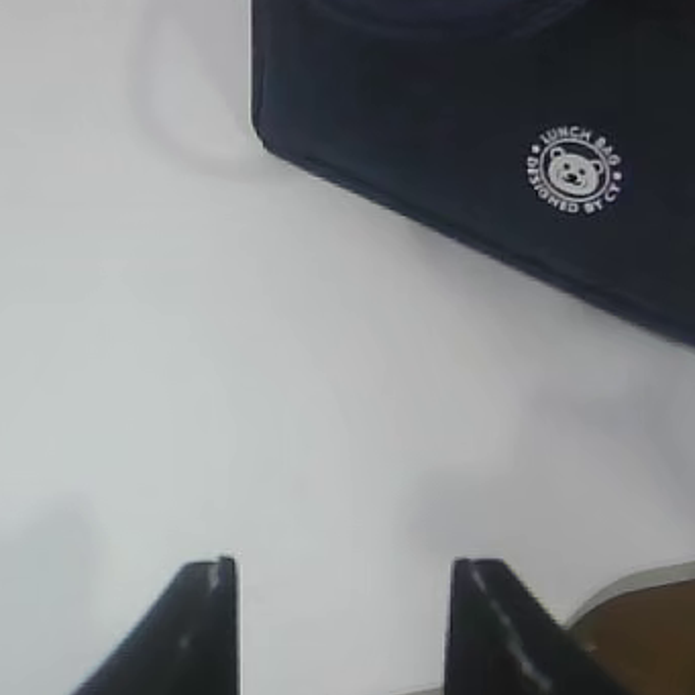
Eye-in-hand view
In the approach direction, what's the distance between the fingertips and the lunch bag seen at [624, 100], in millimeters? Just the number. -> 190
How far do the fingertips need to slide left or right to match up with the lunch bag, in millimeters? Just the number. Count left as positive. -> -79
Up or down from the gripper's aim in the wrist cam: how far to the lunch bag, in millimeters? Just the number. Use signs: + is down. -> -46
